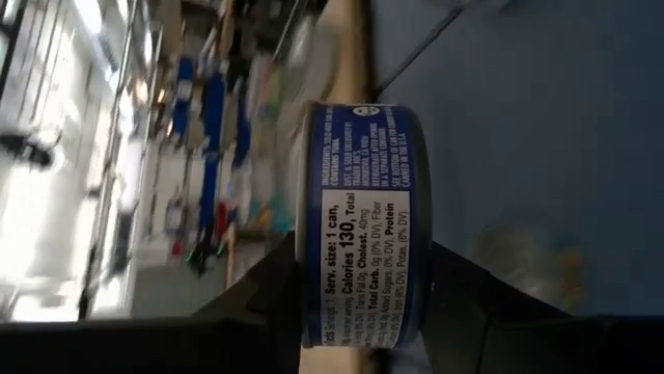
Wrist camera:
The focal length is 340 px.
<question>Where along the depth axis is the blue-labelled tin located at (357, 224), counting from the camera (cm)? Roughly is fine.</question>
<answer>I'd estimate 8 centimetres.</answer>
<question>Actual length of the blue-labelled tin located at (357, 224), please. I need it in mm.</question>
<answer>My estimate is 69 millimetres.</answer>
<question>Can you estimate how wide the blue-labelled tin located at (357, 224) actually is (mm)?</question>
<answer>roughly 31 millimetres</answer>
